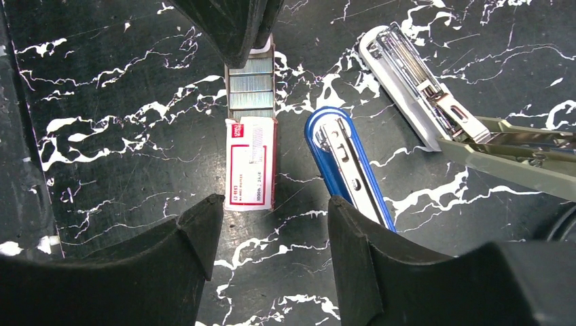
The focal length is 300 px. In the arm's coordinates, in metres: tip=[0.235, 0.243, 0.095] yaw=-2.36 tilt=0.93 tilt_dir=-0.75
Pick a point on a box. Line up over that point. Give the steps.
Box: pixel (250, 132)
Spot straight below the gripper: (282, 194)
Offset right in the image ≈ -0.021 m
Offset up in the image ≈ 0.044 m
Image right, in the arm's axes = (cos(yaw), sin(yaw)) = (cos(-2.36), sin(-2.36)) = (-0.710, -0.704)
Image up, in the arm's axes = (-sin(yaw), cos(yaw)) = (0.704, -0.710)
Move = offset right * image right + offset up * image up = -0.021 * (-0.710, -0.704) + 0.044 * (0.704, -0.710) = (0.046, -0.016) m
Goal = tip + move = (0.235, 0.243) + (0.046, -0.016) = (0.281, 0.227) m
Distance to move = sqrt(0.046^2 + (-0.016)^2) = 0.049 m
Lined up before the move (within 0.02 m)? 0.049 >= 0.02, so no
